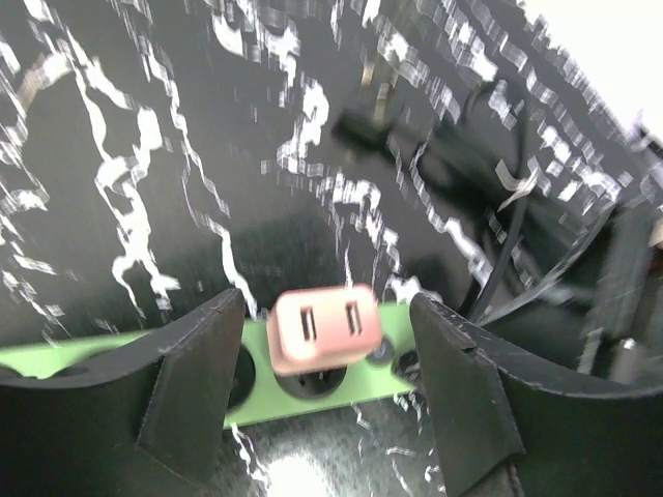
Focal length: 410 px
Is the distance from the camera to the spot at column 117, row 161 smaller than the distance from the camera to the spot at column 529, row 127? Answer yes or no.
yes

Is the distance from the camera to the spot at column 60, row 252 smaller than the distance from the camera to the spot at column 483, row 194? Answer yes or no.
yes

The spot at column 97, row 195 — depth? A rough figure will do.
9 inches

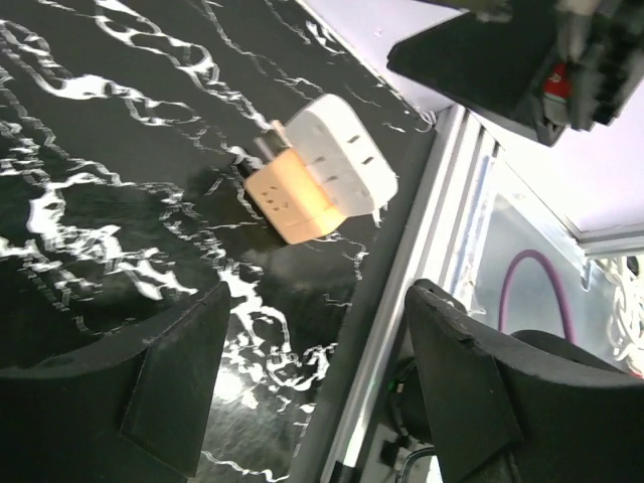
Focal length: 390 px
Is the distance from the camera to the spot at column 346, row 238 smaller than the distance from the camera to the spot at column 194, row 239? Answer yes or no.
no

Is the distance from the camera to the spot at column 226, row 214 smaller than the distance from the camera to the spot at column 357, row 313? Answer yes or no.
yes

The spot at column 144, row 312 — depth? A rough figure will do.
9 inches

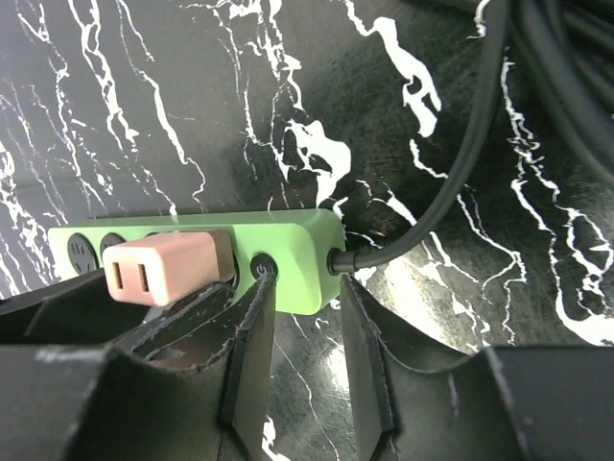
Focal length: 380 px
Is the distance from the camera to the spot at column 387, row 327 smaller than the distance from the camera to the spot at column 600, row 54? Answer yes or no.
yes

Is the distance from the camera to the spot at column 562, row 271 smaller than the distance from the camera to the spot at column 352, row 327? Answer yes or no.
no

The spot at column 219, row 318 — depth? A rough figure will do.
4 inches

